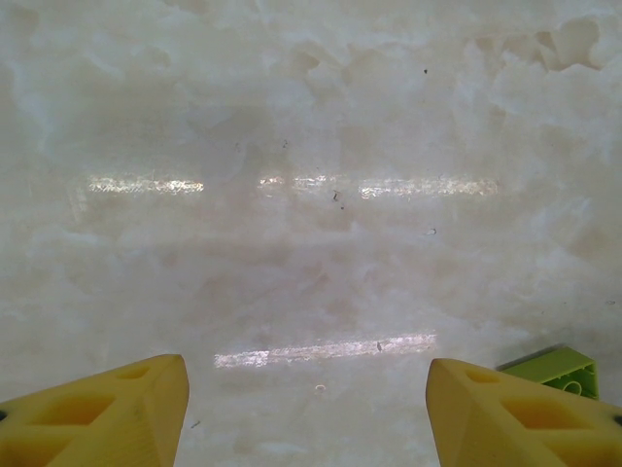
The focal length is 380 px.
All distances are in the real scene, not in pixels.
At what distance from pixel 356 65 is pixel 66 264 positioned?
16.8cm

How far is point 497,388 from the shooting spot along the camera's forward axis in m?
0.074

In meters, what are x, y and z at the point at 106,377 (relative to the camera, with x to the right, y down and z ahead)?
(-0.041, 0.029, 0.078)

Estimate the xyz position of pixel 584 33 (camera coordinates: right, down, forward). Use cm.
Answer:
(15.5, -11.2, 20.9)

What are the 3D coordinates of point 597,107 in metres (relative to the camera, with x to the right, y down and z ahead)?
(0.169, -0.074, 0.218)

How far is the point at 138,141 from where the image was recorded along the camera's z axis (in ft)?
0.573

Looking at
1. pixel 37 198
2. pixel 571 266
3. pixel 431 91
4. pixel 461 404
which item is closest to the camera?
pixel 461 404

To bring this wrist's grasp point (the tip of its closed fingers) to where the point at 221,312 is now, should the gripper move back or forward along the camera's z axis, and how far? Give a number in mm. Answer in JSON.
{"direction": "forward", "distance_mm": 100}

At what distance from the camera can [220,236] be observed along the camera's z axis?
0.188 metres

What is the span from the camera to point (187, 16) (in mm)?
170

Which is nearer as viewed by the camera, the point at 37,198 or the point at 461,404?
the point at 461,404

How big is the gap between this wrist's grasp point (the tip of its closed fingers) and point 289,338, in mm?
112

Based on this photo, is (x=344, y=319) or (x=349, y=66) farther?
(x=344, y=319)

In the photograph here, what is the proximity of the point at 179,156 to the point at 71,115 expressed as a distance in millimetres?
49

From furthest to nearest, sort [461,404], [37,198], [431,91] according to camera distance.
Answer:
1. [431,91]
2. [37,198]
3. [461,404]

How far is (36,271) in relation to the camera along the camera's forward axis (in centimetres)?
17.5

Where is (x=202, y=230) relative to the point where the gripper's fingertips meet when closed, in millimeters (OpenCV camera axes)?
(-50, -37, 92)

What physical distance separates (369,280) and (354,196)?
0.153 feet

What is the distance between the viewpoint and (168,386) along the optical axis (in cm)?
8.3

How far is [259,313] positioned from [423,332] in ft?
0.310

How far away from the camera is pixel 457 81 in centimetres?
19.9

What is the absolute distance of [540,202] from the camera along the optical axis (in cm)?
22.1

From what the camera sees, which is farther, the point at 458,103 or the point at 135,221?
the point at 458,103

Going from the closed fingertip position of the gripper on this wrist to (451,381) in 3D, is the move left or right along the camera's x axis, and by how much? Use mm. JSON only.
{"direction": "right", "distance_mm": 30}

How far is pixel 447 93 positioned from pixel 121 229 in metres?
0.177

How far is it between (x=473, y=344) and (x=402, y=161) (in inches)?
4.63

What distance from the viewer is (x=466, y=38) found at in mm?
197
